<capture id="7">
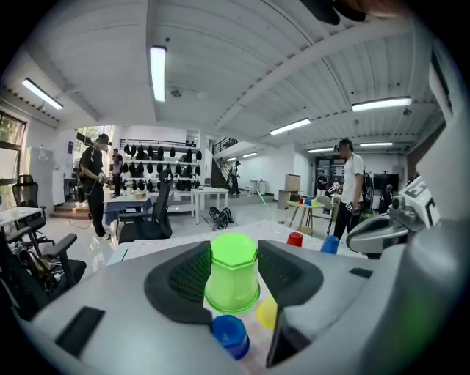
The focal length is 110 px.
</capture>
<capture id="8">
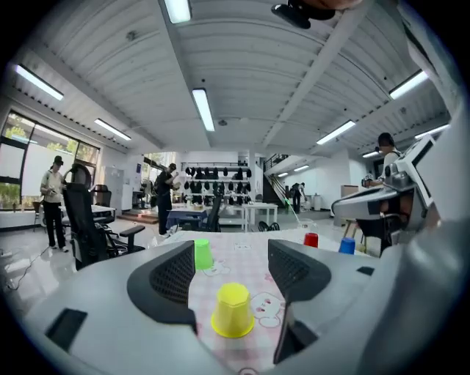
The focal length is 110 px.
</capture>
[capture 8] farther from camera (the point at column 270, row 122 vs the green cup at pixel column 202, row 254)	point at column 270, row 122
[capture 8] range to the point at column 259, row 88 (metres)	1.56
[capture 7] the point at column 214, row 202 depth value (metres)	3.88
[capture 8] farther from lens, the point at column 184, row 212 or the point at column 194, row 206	point at column 194, row 206
